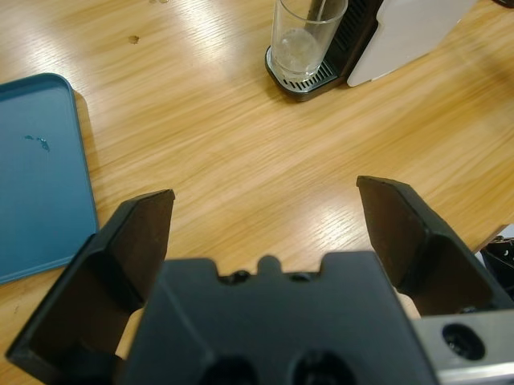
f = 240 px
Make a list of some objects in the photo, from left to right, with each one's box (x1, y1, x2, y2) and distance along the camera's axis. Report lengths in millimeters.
- blue tray: [0, 74, 98, 283], 264 mm
- black white coffee machine: [265, 0, 476, 101], 260 mm
- clear glass cup: [271, 0, 348, 82], 232 mm

